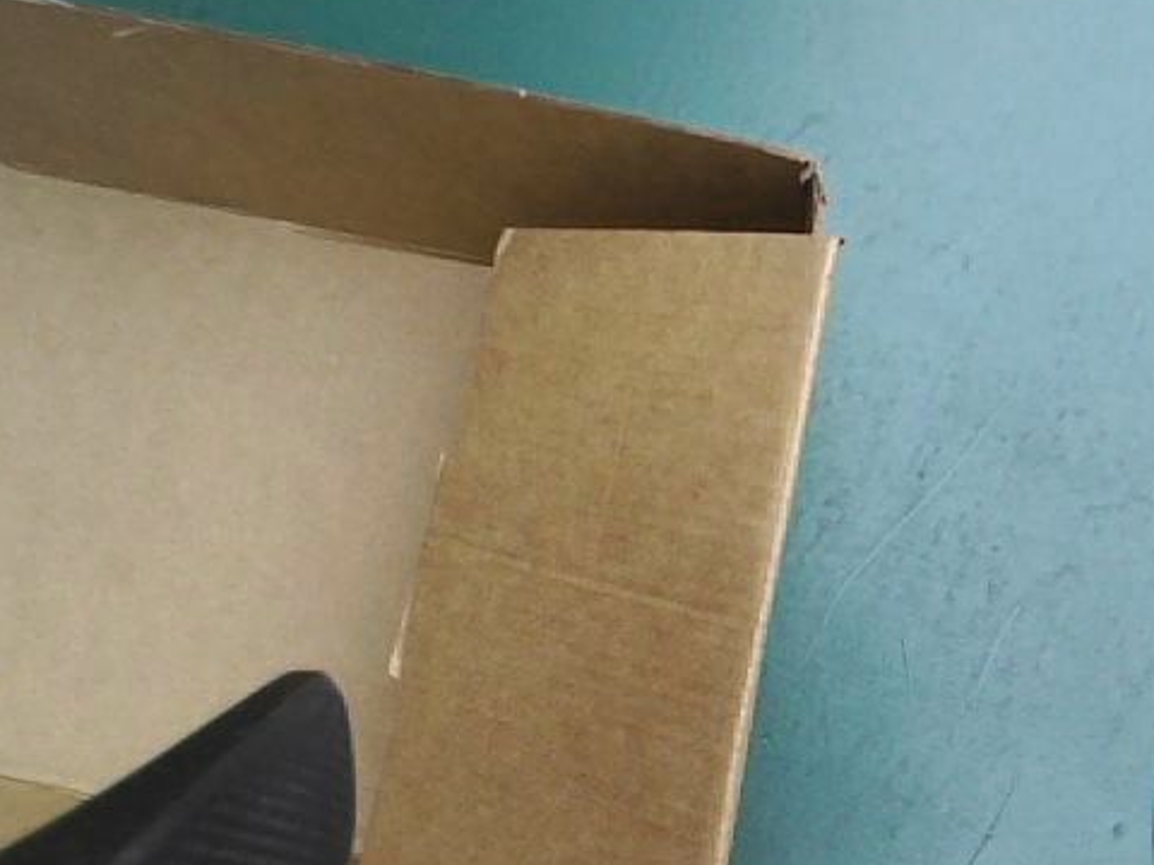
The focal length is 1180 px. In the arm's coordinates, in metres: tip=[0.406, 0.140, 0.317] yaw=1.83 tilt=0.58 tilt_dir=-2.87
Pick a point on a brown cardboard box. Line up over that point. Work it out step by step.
Brown cardboard box: pixel (318, 419)
Going straight down, the gripper lands at: (752, 737)
Gap right in the picture ≈ -0.134 m
Gap up in the picture ≈ 0.089 m
Picture right, in the arm's axes = (cos(yaw), sin(yaw)) = (cos(1.83), sin(1.83)) = (-0.256, 0.967)
Picture up, in the arm's axes = (-sin(yaw), cos(yaw)) = (-0.967, -0.256)
Move = gap right × picture right + gap up × picture up = -0.134 × (-0.256, 0.967) + 0.089 × (-0.967, -0.256) = (-0.052, -0.152) m
Target = tip + move = (0.406, 0.140) + (-0.052, -0.152) = (0.354, -0.012) m
Length of the move = √((-0.052)² + (-0.152)²) = 0.161 m
Lined up before moving (within 0.02 m)? 0.161 ≥ 0.02, so no
